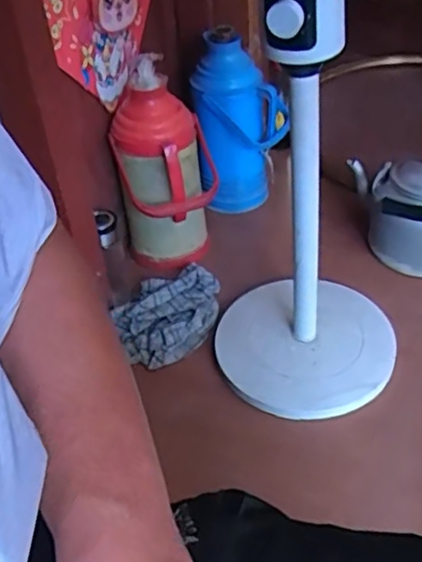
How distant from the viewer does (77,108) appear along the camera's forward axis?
1006 millimetres

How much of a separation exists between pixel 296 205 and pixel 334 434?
0.354 metres

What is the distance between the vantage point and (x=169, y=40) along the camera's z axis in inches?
48.13

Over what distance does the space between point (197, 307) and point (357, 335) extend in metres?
0.284

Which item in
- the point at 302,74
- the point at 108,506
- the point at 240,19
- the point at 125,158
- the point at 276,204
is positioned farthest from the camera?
the point at 276,204

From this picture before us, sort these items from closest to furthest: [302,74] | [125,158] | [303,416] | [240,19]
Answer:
[302,74], [303,416], [125,158], [240,19]

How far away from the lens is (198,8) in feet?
3.875

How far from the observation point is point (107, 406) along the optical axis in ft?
1.064

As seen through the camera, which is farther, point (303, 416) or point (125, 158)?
point (125, 158)

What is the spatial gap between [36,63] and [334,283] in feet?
2.045

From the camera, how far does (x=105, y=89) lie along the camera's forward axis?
43.04 inches

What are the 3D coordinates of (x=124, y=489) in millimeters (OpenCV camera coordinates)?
(-39, 94, 290)

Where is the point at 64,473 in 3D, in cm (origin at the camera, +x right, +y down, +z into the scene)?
(-6.5, 8.6, 28.9)

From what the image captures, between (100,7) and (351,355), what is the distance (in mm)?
688

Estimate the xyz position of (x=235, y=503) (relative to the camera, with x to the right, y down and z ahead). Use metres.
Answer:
(0.017, 0.145, 0.414)

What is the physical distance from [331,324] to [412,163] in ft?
1.166

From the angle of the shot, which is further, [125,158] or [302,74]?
[125,158]

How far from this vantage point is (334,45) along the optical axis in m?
0.675

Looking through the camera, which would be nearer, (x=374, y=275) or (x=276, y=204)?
(x=374, y=275)

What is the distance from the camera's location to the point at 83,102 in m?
1.033

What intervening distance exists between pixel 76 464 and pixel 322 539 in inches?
7.03

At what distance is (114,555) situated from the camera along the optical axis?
272 millimetres

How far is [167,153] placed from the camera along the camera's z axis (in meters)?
1.059
